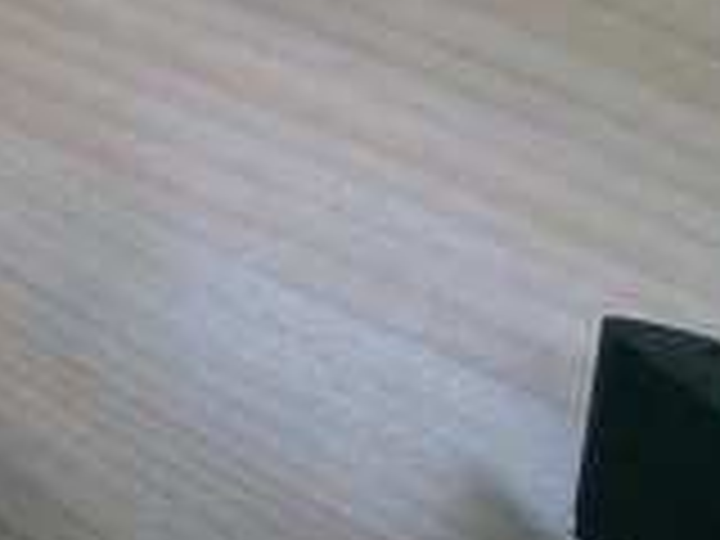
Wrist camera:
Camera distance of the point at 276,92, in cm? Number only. 13.6
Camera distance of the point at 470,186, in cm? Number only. 13.5
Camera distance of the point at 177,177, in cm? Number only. 12.6
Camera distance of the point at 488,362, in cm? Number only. 12.3
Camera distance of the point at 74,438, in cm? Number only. 10.6
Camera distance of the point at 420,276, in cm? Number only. 12.6
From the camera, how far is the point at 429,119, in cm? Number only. 13.9
